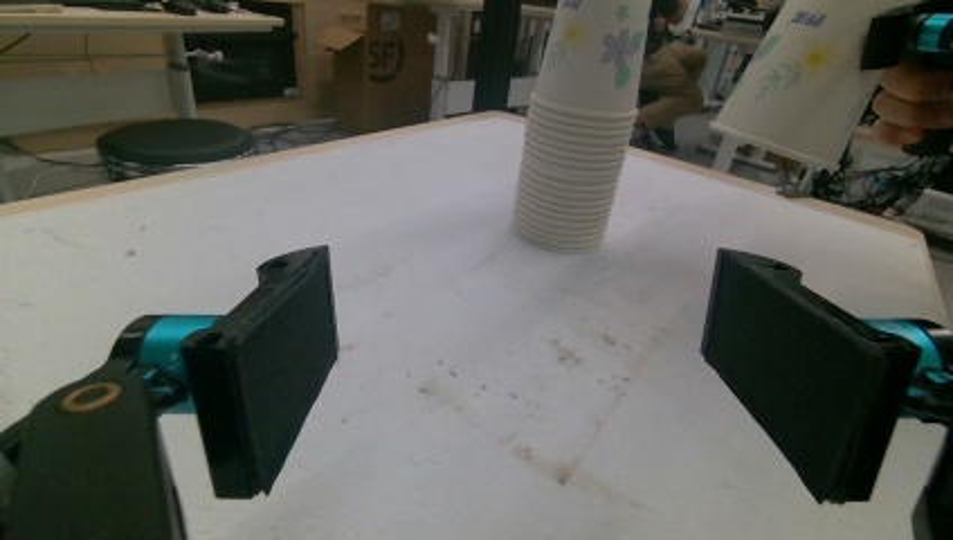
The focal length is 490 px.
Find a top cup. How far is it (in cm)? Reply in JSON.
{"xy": [590, 73], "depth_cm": 29.4}
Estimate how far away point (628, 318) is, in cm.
28.7
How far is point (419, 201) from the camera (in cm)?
41.1
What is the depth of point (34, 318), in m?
0.227
